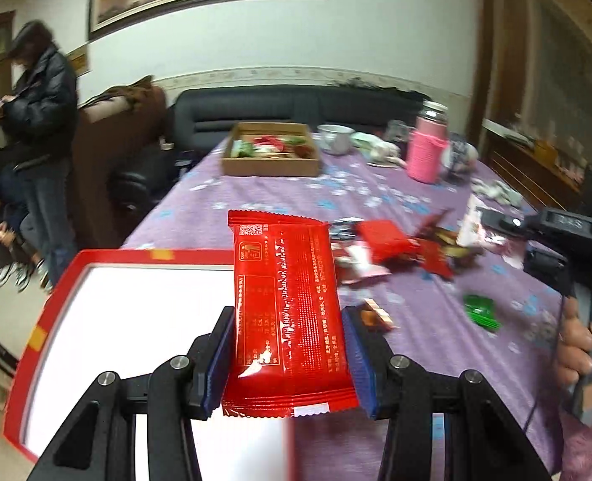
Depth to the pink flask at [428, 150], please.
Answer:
Roughly 48.6 centimeters
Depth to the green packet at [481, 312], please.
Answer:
Roughly 23.8 centimeters
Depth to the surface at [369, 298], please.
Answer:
Roughly 27.3 centimeters
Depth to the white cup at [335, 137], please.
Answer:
Roughly 58.8 centimeters
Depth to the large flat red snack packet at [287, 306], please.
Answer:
Roughly 10.8 centimeters
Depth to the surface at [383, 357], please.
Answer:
Roughly 7.7 centimeters
